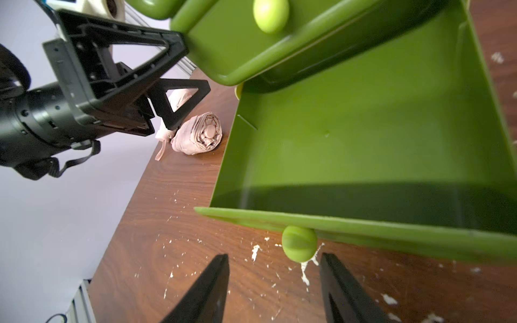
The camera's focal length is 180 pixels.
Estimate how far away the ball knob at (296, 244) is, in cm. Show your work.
Physical span: about 2.2 cm
Edges: (281, 242), (317, 247)
Apparent span = sqrt((317 - 281)^2 + (247 - 242)^2) = 36 px
Distance = focal length * physical span / apparent span = 180 * 2.2 / 36 = 11.0 cm
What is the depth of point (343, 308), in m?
0.068
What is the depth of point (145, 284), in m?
0.292
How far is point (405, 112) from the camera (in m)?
0.132
